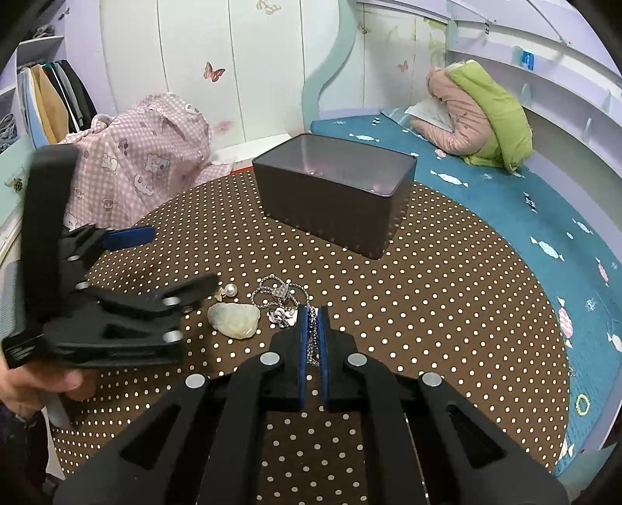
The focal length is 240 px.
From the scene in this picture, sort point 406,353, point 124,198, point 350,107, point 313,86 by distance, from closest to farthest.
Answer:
point 406,353
point 124,198
point 313,86
point 350,107

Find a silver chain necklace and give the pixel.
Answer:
(278,293)

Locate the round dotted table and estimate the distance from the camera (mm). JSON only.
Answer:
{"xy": [427, 310], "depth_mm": 172}

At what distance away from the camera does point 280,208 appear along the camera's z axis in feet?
0.802

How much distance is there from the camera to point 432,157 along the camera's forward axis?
97.3 centimetres

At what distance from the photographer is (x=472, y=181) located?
2.703 ft

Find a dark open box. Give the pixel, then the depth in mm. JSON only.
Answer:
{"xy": [334, 194], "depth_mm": 190}

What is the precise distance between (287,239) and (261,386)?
0.188m

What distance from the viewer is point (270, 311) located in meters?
0.179

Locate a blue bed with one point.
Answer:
[524,202]

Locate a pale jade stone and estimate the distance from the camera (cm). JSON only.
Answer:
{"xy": [233, 319], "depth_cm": 17.1}

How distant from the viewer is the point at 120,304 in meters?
0.096

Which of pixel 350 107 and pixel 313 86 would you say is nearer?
pixel 313 86

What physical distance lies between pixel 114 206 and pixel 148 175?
168 mm

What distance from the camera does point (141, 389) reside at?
13.4cm

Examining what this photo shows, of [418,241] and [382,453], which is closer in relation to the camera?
[382,453]

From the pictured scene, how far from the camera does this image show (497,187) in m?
0.795

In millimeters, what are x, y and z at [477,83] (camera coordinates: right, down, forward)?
(838, -854, 748)

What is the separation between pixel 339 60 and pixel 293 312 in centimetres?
151.9

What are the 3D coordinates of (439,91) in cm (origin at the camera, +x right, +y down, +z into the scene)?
(69.3, -87.4, 93.8)

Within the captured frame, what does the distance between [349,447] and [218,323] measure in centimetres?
12.9

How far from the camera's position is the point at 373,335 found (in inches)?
6.47
